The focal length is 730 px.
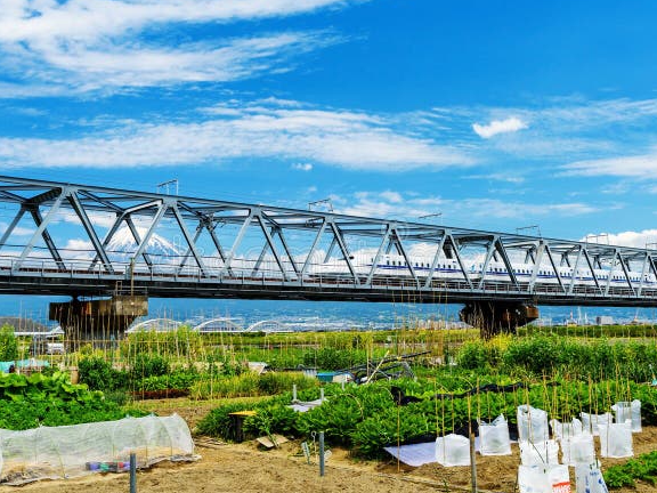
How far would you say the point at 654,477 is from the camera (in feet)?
32.3

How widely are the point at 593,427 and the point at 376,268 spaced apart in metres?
49.2

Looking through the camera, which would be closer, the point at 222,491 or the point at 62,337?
the point at 222,491

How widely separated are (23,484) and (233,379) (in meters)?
12.9

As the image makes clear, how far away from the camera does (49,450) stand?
11.8 m

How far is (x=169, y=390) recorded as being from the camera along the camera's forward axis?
2425 cm

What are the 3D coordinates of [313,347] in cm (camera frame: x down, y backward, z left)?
(515, -3746, 79)

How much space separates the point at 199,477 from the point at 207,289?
1275 inches

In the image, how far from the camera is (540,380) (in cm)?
2135

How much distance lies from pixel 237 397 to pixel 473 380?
28.2 ft

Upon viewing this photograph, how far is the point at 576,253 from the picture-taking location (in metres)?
79.5

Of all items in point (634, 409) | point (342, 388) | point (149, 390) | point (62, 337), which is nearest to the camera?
point (634, 409)

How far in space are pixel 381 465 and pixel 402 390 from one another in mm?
3832

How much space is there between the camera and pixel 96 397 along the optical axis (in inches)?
648

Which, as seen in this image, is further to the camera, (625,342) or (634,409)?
(625,342)

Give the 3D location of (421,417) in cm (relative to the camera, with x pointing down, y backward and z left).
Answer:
(299, -1289, -163)

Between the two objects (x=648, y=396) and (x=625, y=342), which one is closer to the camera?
(x=648, y=396)

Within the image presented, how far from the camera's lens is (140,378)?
24602 millimetres

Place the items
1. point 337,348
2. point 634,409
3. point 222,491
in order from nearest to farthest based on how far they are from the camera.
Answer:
point 222,491 → point 634,409 → point 337,348

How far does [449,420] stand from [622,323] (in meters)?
73.6

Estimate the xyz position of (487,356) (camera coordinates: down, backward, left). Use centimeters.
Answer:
(409, -2735, -592)

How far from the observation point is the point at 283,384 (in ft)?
78.7

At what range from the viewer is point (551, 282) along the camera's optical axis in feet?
249
